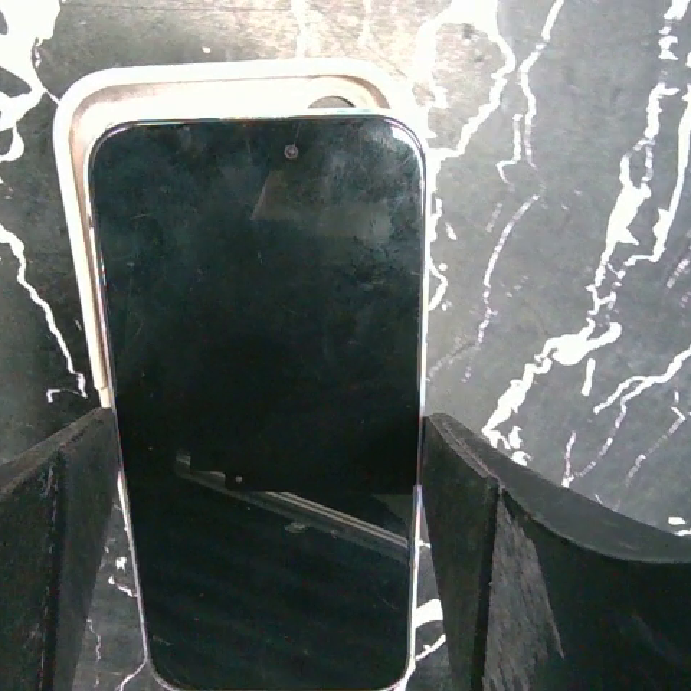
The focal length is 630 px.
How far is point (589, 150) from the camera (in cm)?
15.7
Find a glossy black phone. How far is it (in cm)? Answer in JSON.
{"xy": [262, 212], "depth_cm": 12.9}
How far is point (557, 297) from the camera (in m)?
0.173
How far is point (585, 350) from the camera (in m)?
0.181
